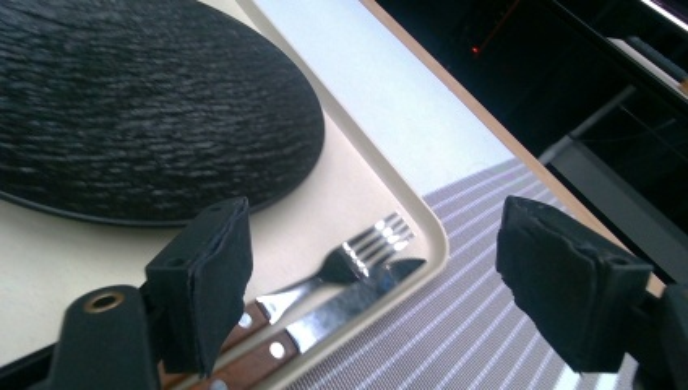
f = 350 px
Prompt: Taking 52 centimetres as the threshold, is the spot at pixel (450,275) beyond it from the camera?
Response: No.

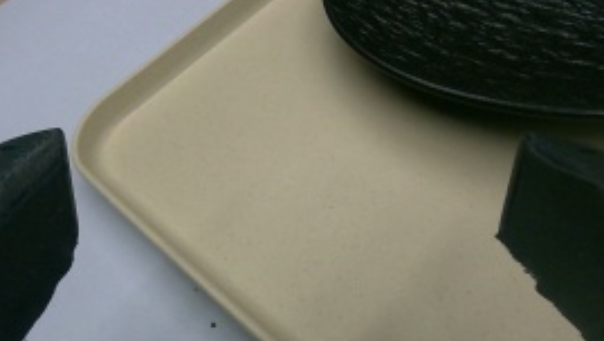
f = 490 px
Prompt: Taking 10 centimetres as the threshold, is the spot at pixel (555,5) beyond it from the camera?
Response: Yes.

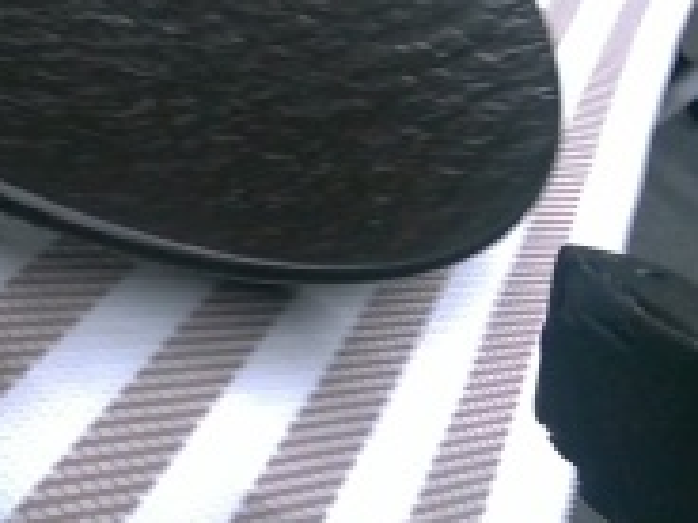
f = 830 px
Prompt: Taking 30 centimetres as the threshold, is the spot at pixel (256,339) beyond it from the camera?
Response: No.

